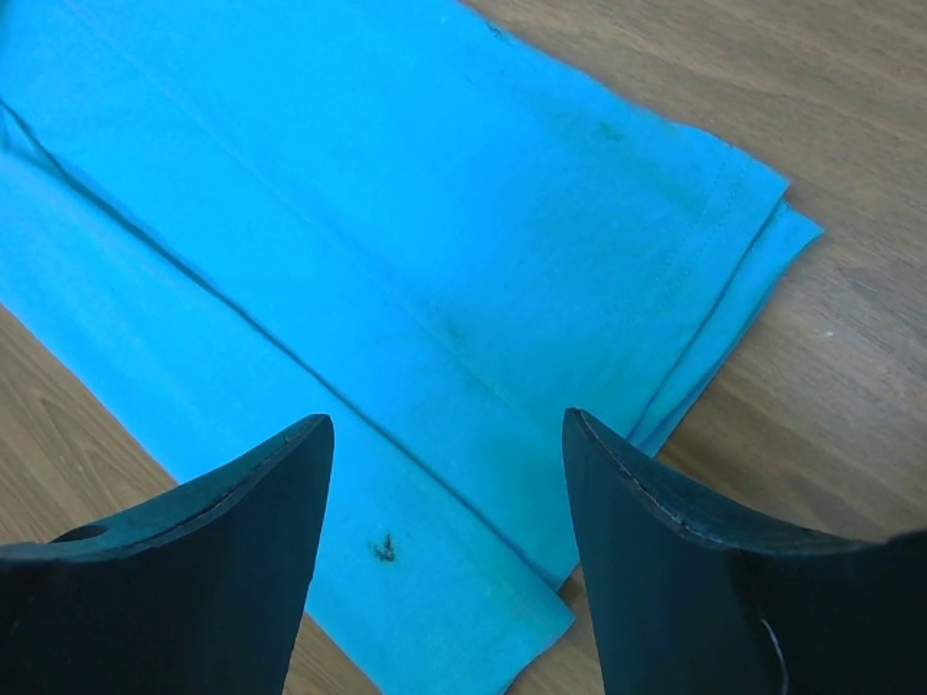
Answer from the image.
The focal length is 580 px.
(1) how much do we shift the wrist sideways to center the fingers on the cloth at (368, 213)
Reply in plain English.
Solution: The TCP must translate sideways to align with the cloth at (368, 213), by 1.3 inches to the left.
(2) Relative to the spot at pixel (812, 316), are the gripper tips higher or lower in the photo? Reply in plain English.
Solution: In the photo, the gripper tips appear lower than the spot at pixel (812, 316).
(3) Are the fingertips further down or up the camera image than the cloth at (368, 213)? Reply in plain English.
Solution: In the camera image, the fingertips appear further down.
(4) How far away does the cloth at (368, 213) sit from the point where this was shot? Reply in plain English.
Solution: The depth at the cloth at (368, 213) is 8.7 inches.
